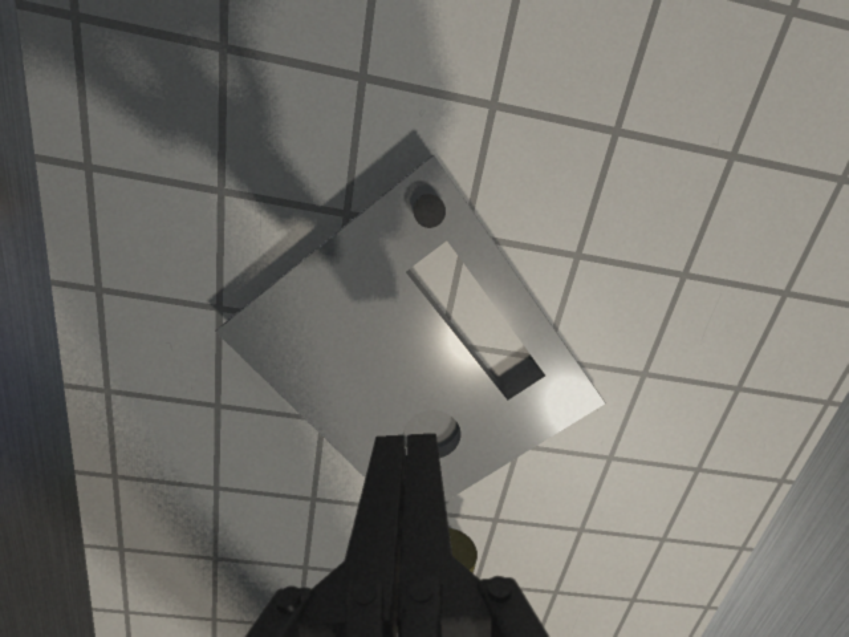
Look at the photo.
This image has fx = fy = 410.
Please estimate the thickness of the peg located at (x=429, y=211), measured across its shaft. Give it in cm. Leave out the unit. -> 1.4
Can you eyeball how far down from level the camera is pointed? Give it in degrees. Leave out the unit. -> 70
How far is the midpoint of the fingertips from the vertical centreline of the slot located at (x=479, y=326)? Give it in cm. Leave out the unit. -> 3.8
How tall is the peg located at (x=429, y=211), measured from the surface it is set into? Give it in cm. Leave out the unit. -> 0.8
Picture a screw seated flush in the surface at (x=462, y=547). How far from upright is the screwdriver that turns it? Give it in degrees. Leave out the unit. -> 90
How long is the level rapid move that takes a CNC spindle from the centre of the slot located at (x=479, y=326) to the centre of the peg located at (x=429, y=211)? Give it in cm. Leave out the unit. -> 6.2
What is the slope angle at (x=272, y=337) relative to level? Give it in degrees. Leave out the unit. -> 0
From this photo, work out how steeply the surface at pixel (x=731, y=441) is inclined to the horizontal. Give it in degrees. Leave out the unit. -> 0
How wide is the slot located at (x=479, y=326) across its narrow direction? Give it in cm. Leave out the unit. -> 2.4
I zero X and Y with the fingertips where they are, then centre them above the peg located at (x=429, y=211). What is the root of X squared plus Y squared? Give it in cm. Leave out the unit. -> 7.1
